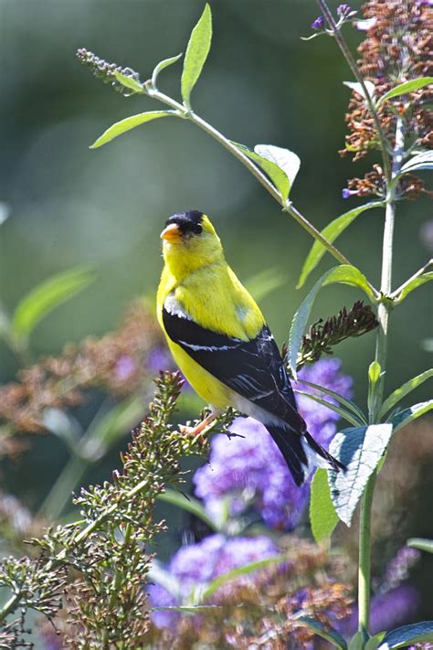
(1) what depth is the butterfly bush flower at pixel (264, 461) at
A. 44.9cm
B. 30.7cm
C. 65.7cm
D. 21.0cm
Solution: C
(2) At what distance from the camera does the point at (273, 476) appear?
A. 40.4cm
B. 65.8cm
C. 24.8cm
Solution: B
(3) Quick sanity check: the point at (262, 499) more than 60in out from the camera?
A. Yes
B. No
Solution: B
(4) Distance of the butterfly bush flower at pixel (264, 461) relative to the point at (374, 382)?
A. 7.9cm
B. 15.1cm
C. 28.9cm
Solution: B
